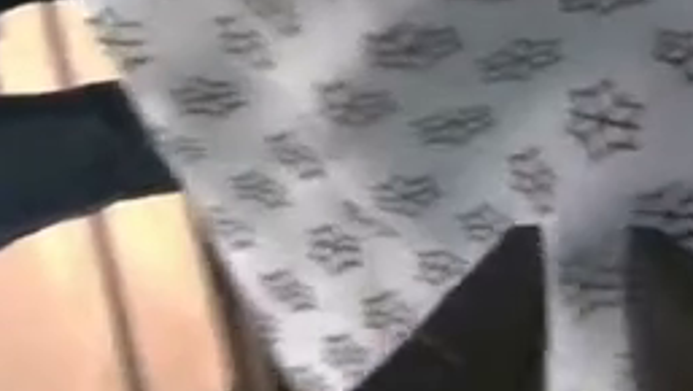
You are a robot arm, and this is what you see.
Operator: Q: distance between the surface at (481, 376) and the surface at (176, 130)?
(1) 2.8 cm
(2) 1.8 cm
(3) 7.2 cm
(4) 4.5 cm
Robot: 3
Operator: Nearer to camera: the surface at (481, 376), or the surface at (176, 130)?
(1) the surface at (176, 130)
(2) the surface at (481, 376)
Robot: 2
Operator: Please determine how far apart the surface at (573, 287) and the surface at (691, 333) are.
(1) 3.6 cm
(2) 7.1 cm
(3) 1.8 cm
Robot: 1
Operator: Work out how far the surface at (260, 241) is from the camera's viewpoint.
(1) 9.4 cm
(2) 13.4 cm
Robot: 2
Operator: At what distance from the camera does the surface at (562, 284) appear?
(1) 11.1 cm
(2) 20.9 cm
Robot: 1
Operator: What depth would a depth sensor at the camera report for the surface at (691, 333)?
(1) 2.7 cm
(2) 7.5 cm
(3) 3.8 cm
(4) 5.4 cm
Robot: 2
